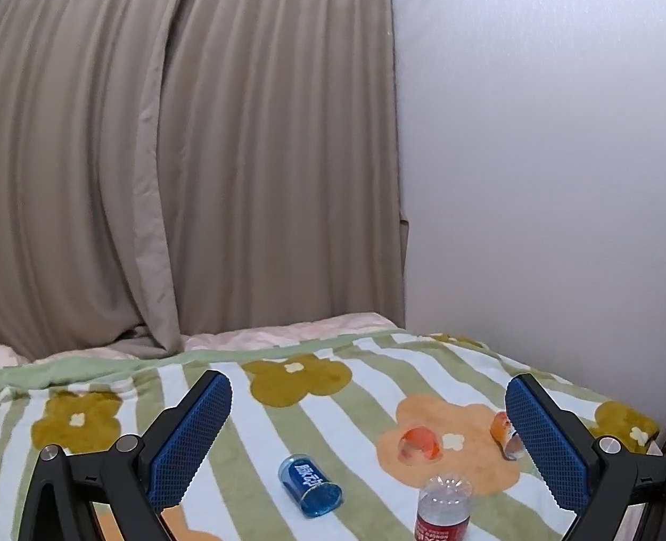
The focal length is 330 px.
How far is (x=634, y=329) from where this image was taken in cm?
54.5

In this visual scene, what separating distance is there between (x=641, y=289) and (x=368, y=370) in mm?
716

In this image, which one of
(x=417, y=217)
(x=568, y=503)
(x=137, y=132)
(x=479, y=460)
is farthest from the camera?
(x=417, y=217)

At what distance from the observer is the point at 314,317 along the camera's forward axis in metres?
1.158

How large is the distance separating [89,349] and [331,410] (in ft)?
2.736

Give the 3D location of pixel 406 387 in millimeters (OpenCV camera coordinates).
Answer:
(154, 249, 657)

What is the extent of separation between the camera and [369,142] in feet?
3.860

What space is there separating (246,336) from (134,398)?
1.543 feet

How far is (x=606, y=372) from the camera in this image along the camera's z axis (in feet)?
2.038

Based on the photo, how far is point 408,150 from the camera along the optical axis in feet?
4.281

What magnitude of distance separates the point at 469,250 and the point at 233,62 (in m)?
1.076

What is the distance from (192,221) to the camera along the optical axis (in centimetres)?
99.4

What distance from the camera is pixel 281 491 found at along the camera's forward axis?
417 mm

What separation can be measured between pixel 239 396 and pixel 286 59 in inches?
43.88

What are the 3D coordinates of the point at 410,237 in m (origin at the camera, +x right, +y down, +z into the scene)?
(0.323, -0.142, 1.347)

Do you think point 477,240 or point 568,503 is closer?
point 568,503

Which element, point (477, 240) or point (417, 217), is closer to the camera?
point (477, 240)

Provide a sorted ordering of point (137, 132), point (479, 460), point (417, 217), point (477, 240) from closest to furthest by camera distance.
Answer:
1. point (479, 460)
2. point (137, 132)
3. point (477, 240)
4. point (417, 217)

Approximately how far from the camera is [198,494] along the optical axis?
39.8 cm

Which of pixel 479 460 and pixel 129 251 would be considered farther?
pixel 129 251

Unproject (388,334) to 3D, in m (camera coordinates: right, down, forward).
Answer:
(0.179, 0.205, 1.040)

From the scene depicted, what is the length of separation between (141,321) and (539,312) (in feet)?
4.060

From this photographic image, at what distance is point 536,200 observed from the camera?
0.813 metres
